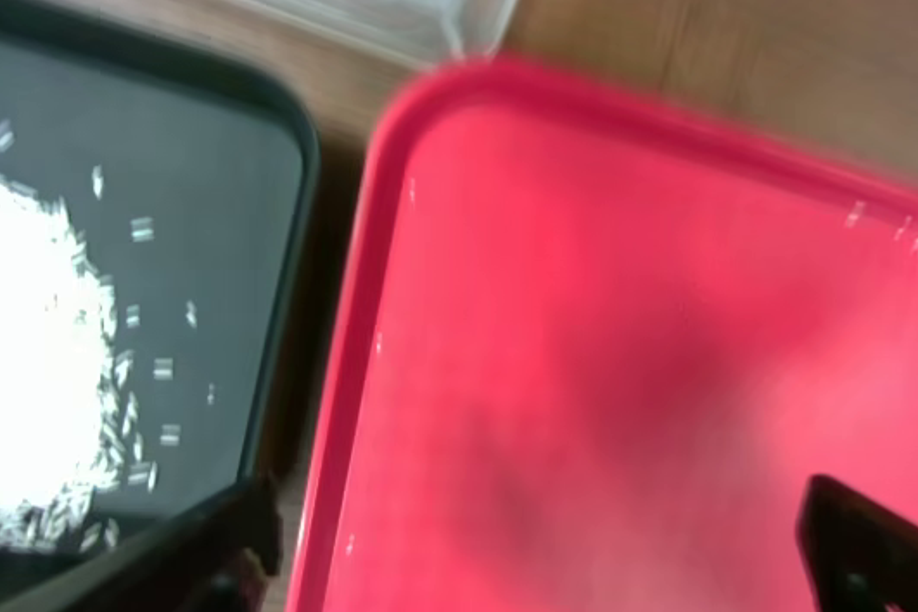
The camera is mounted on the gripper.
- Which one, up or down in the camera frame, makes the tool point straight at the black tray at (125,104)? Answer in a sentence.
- I'd say up.
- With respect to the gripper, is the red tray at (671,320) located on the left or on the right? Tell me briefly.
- Hmm, right.
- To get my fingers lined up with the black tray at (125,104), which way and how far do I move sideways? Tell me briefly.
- Just about 13.6cm left.
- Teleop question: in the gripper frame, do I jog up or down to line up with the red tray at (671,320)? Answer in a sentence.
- It's down in the gripper's frame.
